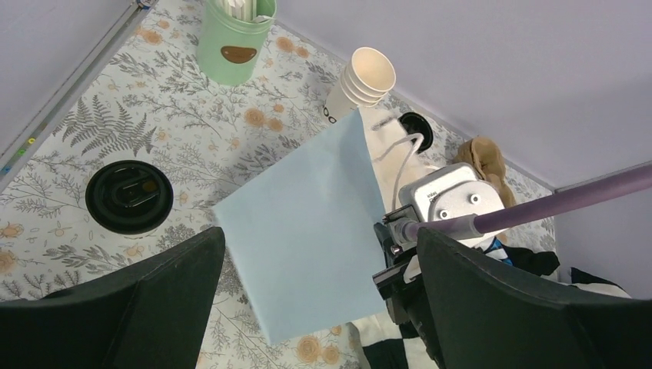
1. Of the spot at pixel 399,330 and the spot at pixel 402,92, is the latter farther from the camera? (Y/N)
Y
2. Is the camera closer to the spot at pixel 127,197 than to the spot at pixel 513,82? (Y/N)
Y
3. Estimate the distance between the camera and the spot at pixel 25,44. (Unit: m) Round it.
0.42
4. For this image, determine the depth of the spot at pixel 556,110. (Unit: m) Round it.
0.76
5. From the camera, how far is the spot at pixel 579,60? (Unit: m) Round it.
0.64
